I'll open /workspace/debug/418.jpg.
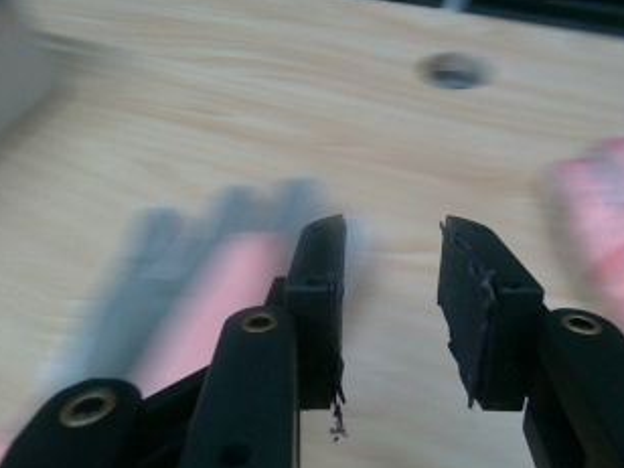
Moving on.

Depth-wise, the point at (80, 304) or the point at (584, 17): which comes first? point at (80, 304)
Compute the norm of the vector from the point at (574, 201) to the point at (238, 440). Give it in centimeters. 23.0
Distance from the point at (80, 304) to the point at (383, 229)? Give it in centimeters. 16.4
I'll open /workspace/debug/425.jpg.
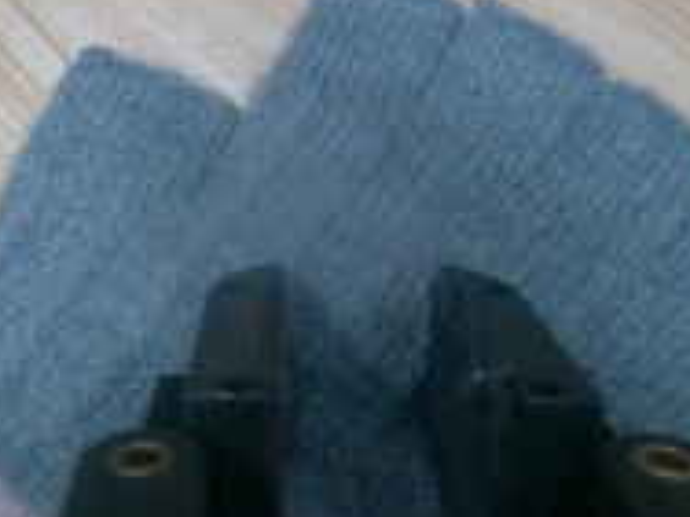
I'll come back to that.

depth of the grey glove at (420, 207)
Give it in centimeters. 10.6
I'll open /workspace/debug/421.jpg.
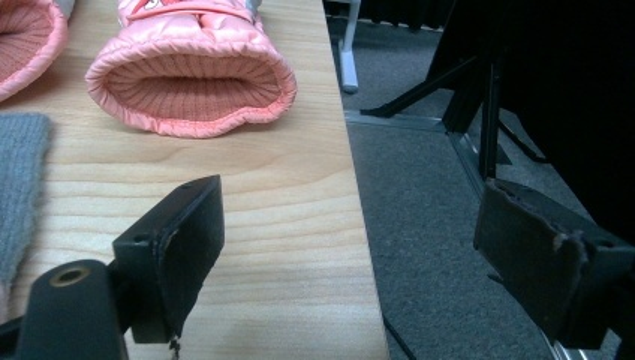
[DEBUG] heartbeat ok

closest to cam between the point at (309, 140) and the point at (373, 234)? point at (309, 140)
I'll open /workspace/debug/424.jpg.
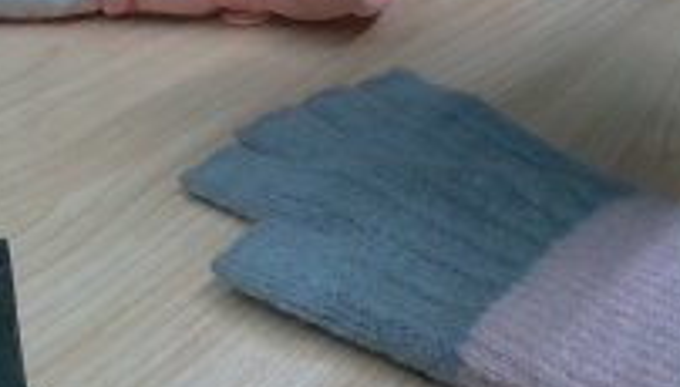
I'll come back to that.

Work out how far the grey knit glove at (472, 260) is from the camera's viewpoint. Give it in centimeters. 17.8
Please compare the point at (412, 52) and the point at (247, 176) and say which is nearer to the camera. point at (247, 176)
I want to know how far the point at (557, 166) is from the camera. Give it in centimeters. 21.7
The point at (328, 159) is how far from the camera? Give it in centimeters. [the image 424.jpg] 21.6
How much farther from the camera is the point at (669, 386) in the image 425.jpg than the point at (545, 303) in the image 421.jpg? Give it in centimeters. 3.9
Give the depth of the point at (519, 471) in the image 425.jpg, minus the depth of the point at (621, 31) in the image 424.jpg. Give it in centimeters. -24.2
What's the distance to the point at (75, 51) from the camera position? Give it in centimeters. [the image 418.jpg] 38.1
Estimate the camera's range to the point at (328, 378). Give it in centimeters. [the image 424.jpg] 16.0
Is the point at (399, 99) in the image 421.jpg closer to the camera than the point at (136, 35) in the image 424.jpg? No.
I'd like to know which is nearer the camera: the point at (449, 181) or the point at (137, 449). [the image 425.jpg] point at (137, 449)
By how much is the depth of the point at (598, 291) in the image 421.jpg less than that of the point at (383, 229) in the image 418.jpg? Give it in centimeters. 18.2
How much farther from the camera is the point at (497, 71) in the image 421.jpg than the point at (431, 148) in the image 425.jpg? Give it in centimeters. 94.3
